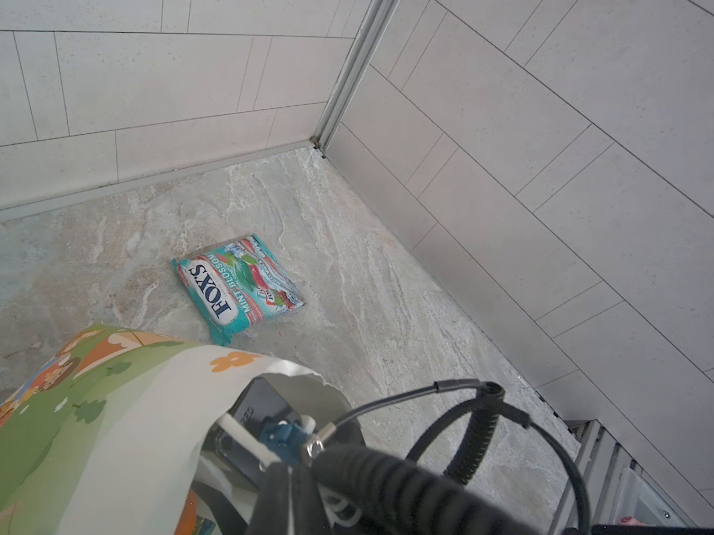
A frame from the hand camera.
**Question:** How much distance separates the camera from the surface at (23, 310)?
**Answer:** 0.328 m

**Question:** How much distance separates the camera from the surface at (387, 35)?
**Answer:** 0.695 m

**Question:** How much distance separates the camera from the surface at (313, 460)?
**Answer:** 0.114 m

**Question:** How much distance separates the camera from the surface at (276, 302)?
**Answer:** 0.476 m

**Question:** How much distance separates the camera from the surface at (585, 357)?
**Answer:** 0.692 m

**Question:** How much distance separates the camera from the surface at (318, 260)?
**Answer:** 0.596 m

